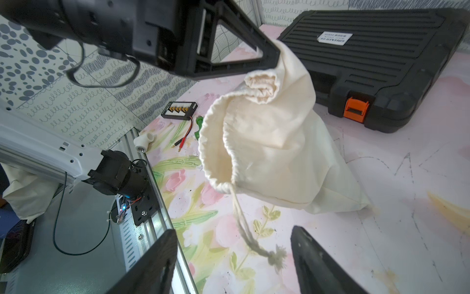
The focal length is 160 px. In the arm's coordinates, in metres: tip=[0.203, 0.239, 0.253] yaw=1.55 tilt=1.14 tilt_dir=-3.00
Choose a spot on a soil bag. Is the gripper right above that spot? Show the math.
Soil bag: at (266, 142)
Where the gripper would land: (280, 264)
Offset right in the image ≈ 0.024 m (measured in the arm's xy plane; from this camera angle, the point appears left of the landing spot)
Offset up in the image ≈ 0.076 m
Image right, in the arm's axes = (cos(yaw), sin(yaw)) = (cos(1.55), sin(1.55)) = (0.021, 1.000)
Image up, in the arm's axes = (-sin(yaw), cos(yaw)) = (-1.000, 0.021)
Move = offset right × image right + offset up × image up = 0.024 × (0.021, 1.000) + 0.076 × (-1.000, 0.021) = (-0.075, 0.026) m
Target = tip + move = (0.203, 0.239) + (-0.075, 0.026) = (0.128, 0.265) m
Length of the move = √((-0.075)² + 0.026²) = 0.079 m
Lined up (within 0.02 m)? 0.079 ≥ 0.02, so no
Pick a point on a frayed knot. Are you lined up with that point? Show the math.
Frayed knot: at (276, 256)
Where the gripper would land: (280, 264)
Offset right in the image ≈ -0.005 m
Offset up in the image ≈ 0.011 m
Image right, in the arm's axes = (cos(yaw), sin(yaw)) = (cos(1.55), sin(1.55)) = (0.021, 1.000)
Image up, in the arm's axes = (-sin(yaw), cos(yaw)) = (-1.000, 0.021)
Move = offset right × image right + offset up × image up = -0.005 × (0.021, 1.000) + 0.011 × (-1.000, 0.021) = (-0.011, -0.005) m
Target = tip + move = (0.203, 0.239) + (-0.011, -0.005) = (0.192, 0.234) m
Length of the move = √((-0.011)² + (-0.005)²) = 0.012 m
Lined up (within 0.02 m)? 0.012 < 0.02, so yes
